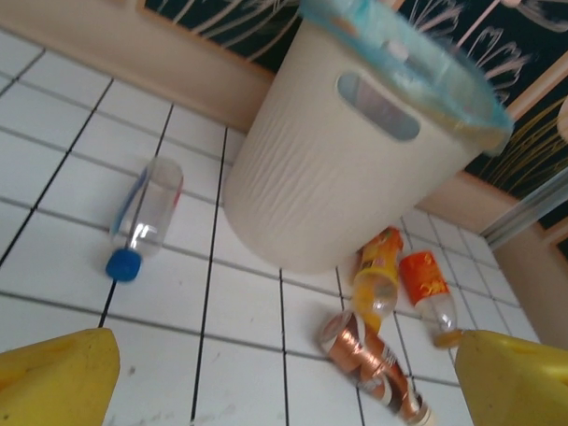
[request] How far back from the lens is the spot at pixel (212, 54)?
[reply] 61.8 cm
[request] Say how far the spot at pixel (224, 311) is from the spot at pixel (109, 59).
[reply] 47.5 cm
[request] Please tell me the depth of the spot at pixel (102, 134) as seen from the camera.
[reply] 50.5 cm
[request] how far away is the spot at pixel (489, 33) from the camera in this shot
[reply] 61.3 cm
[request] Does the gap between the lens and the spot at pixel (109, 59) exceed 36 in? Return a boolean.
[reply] False
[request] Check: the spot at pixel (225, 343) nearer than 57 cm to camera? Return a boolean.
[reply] True
